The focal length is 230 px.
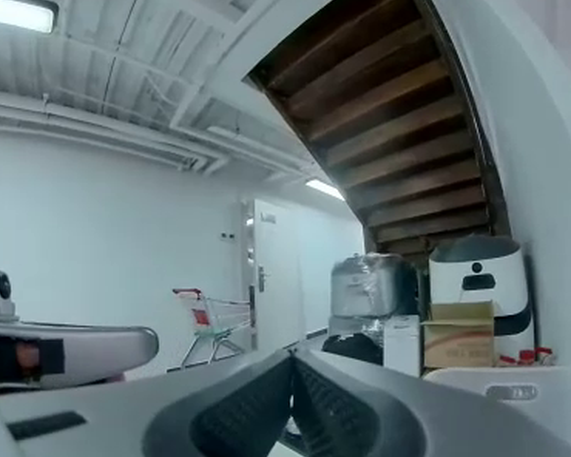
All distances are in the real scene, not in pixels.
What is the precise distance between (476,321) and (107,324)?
8.539 ft

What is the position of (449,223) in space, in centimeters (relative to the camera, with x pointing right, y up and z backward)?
(157.4, 6.3, -194.4)

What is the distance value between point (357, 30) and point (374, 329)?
1901 mm

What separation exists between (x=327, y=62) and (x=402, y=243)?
1.885 meters

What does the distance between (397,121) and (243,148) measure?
1493mm

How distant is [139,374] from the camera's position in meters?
1.754

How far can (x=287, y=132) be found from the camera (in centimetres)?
219.6

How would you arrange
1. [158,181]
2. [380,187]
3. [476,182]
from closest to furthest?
[476,182], [380,187], [158,181]

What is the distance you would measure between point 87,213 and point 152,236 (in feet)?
2.136

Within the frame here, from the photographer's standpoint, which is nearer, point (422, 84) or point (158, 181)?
point (422, 84)

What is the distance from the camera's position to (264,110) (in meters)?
1.876

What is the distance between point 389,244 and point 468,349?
177.3 centimetres

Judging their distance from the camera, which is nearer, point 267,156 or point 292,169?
point 267,156

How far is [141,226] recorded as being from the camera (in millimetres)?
2111

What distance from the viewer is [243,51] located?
1297 millimetres

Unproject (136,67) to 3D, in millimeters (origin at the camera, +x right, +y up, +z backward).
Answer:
(-1207, 1301, -1502)

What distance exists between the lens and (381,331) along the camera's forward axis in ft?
4.321

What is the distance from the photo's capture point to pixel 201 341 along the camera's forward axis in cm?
223.3

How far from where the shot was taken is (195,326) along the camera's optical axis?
224.6 cm

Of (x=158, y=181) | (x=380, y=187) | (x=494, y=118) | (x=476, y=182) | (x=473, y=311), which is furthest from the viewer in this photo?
(x=158, y=181)

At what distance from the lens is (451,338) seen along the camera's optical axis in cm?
81.6

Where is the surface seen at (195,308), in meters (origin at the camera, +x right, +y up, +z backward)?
(-0.898, -0.779, -2.162)

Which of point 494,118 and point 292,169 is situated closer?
point 494,118
